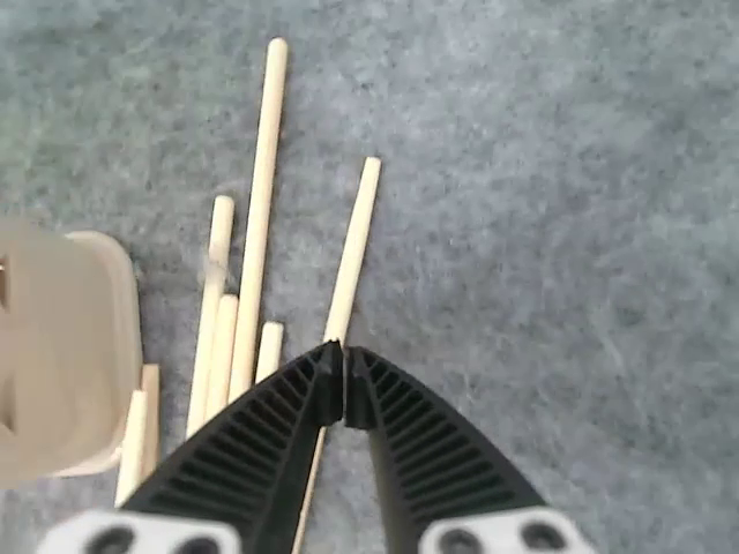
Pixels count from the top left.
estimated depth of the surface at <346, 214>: 15.3 centimeters
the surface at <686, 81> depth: 14.2 centimeters
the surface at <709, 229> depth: 13.6 centimeters
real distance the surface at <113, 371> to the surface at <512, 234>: 11.9 centimeters
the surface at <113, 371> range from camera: 14.9 centimeters
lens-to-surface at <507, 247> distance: 14.4 centimeters
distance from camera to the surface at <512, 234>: 14.4 centimeters
